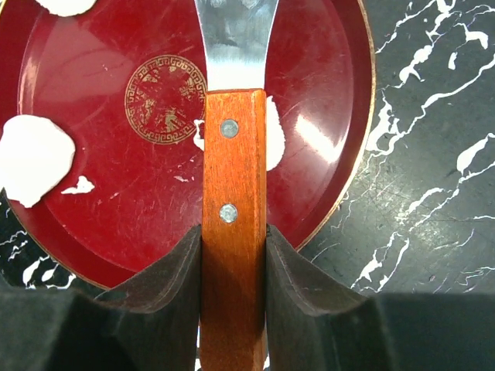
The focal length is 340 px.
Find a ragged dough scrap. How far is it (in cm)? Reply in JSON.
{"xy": [26, 168], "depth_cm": 26.6}
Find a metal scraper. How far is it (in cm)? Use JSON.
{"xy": [236, 21], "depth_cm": 12.1}
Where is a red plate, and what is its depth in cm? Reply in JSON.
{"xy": [99, 69], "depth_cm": 27.4}
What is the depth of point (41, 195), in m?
0.270
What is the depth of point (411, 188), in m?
0.229
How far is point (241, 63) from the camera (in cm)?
12.3
